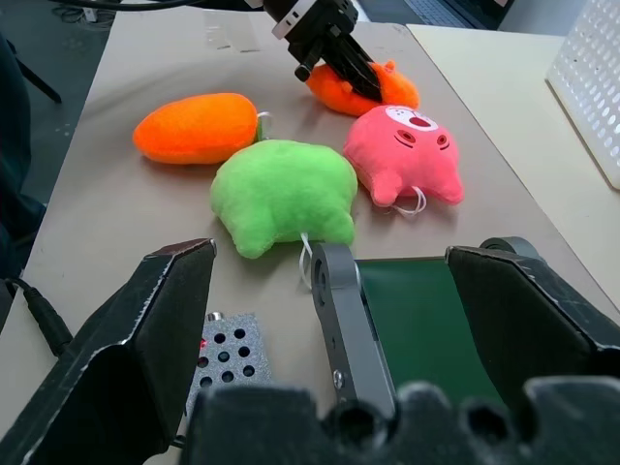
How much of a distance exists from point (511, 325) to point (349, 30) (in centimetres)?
32.2

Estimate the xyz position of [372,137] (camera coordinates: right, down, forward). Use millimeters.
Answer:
(51, -69, 286)

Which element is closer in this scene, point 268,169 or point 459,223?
point 268,169

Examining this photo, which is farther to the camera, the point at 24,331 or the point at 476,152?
the point at 476,152

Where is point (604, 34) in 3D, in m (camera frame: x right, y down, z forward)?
(0.302, -0.197, 0.382)

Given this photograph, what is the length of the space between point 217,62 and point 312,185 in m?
0.261

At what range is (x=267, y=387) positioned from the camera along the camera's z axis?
50mm

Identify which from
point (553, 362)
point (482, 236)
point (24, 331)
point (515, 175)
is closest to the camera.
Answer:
point (553, 362)

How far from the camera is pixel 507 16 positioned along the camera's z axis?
0.860 meters

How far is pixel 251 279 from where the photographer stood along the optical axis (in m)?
0.242

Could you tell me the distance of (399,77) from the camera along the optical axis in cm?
36.3

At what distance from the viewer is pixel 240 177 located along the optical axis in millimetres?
240

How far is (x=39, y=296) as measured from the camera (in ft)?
0.692

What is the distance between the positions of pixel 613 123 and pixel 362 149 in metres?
0.258

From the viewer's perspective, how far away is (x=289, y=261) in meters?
0.255

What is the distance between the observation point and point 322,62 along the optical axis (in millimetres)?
383

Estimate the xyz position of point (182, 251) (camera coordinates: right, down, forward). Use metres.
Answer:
(-0.025, 0.004, 0.079)

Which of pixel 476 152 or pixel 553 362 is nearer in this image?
pixel 553 362

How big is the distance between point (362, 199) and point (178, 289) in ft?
0.783

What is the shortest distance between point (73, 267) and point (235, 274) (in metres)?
0.098

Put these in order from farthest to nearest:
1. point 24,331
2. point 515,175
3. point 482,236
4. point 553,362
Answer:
point 515,175 > point 482,236 > point 24,331 > point 553,362

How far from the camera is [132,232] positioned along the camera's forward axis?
0.255 m

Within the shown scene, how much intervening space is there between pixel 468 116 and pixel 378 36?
0.202 m
